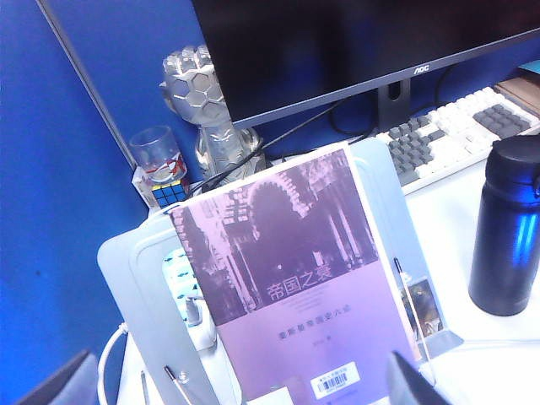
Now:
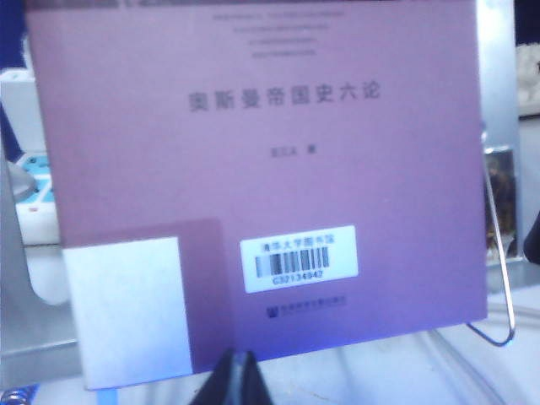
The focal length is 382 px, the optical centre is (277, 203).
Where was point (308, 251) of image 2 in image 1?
[337, 376]
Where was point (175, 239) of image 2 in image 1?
[286, 387]
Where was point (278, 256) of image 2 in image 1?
[326, 382]
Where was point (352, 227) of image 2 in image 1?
[353, 362]
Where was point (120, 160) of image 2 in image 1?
[259, 365]
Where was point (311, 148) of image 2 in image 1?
[328, 338]
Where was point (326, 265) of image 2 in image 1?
[346, 379]
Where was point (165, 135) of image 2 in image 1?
[273, 351]
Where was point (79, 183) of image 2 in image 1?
[247, 378]
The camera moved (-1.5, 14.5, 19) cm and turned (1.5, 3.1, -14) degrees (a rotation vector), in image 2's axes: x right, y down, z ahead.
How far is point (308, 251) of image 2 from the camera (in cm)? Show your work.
In image 1: (337, 376)
Lens distortion: small
With the camera's turn undone = (337, 376) rotated by (-1.5, -3.1, 14) degrees = (272, 394)
Disparity in y = 394 - 251 = 143 px
Pixels from centre = 394 - 203 = 191 px
Depth = (focal length × move down - pixels from centre × move ahead) / disparity = (382 × 14.5 - 191 × 19) / 143 = (5539 - 3629) / 143 = 1910 / 143 = 13.4 cm
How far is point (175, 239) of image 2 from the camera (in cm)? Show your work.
In image 1: (286, 387)
Lens distortion: small
With the camera's turn undone = (286, 387) rotated by (-1.5, -3.1, 14) degrees = (219, 394)
Disparity in y = 394 - 239 = 155 px
Pixels from centre = 394 - 203 = 191 px
Depth = (focal length × move down - pixels from centre × move ahead) / disparity = (382 × 14.5 - 191 × 19) / 155 = (5539 - 3629) / 155 = 1910 / 155 = 12.3 cm
